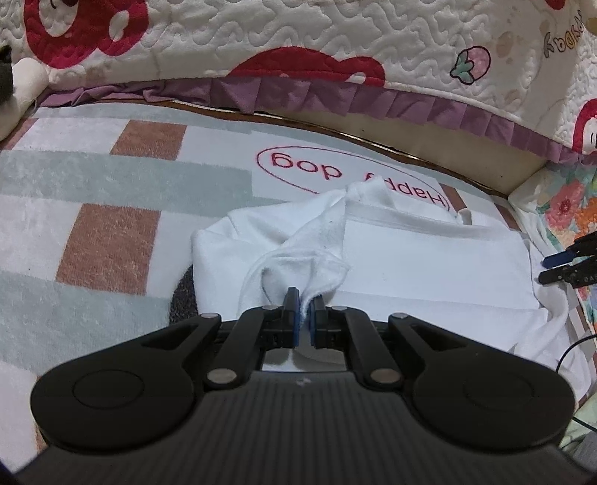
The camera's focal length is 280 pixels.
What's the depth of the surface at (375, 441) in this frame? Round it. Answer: 4 cm.
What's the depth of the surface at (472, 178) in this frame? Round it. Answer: 48 cm.
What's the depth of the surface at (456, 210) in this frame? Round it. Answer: 37 cm.
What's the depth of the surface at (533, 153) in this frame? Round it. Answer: 43 cm.
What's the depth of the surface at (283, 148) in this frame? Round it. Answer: 30 cm.
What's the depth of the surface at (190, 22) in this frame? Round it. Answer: 22 cm.
